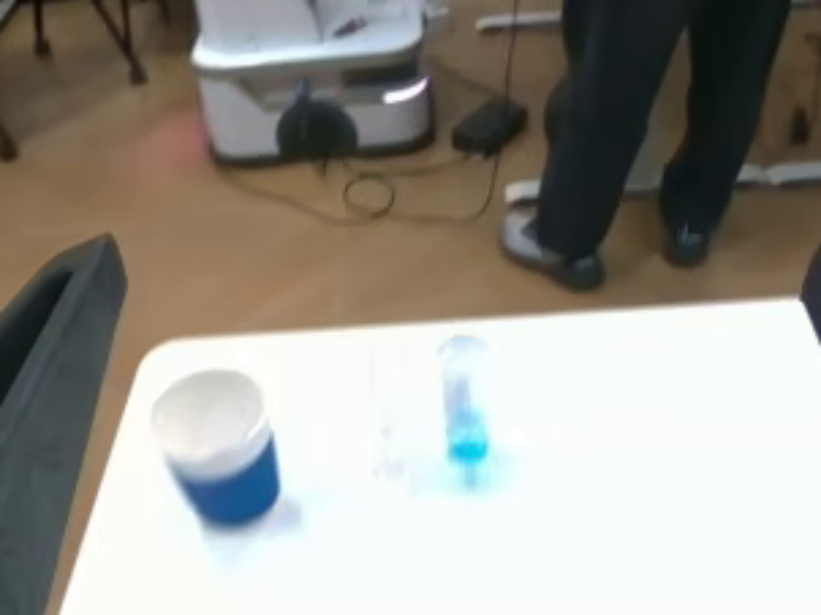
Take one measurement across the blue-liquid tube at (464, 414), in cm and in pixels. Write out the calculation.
Physical size ≈ 8.3 cm
Opposite edges: (462, 338), (466, 466)
Apparent size = √((466 − 462)² + (466 − 338)²) = 128 px
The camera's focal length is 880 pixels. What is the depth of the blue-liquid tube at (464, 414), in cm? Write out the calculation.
Distance from the camera = focal length × physical size / apparent size = 880 × 8.3 / 128 = 57.1 cm
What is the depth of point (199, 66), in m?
2.116
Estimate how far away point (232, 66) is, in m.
2.091
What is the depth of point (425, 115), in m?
2.216
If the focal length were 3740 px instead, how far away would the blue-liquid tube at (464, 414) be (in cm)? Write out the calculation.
Distance from the camera = focal length × physical size / apparent size = 3740 × 8.3 / 128 = 242.5 cm
